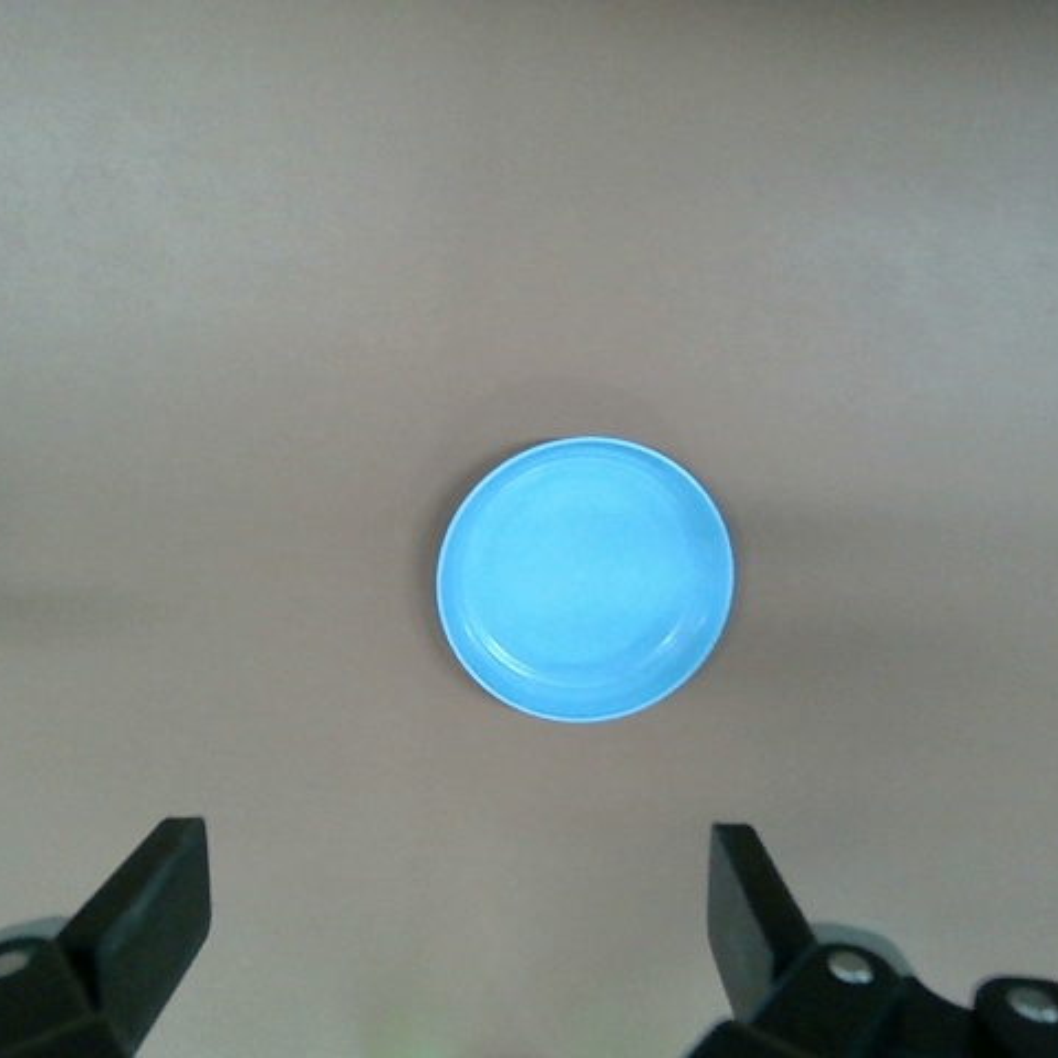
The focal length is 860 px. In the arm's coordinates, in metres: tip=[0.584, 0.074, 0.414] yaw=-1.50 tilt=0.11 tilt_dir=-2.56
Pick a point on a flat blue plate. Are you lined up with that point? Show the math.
Flat blue plate: at (587, 578)
Spot straight below the gripper: (465, 489)
Offset right in the picture: about 0.081 m
Offset up in the picture: about -0.063 m
Picture right, in the arm's axes = (cos(yaw), sin(yaw)) = (cos(-1.50), sin(-1.50)) = (0.071, -0.997)
Picture up, in the arm's axes = (-sin(yaw), cos(yaw)) = (0.997, 0.071)
Move = offset right * picture right + offset up * picture up = 0.081 * (0.071, -0.997) + (-0.063) * (0.997, 0.071) = (-0.057, -0.085) m
New position = tip + move = (0.584, 0.074) + (-0.057, -0.085) = (0.527, -0.011) m
Distance to move = sqrt((-0.057)^2 + (-0.085)^2) = 0.102 m
Lined up (within 0.02 m)? 0.102 >= 0.02, so no
